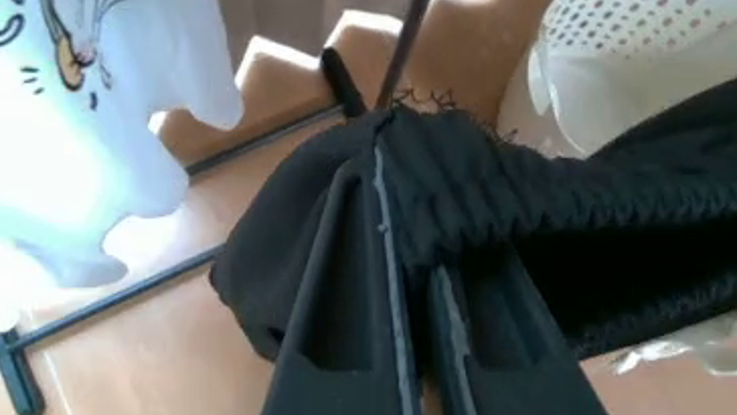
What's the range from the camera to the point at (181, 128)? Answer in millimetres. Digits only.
1279
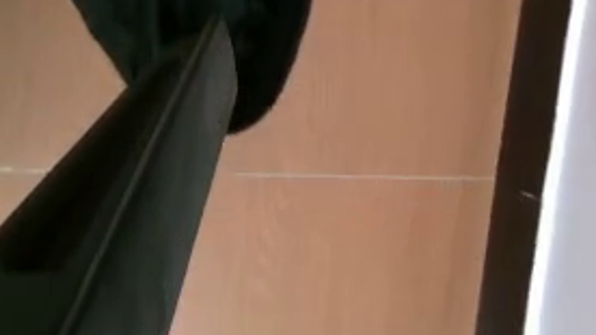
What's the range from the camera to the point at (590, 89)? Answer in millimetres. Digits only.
772
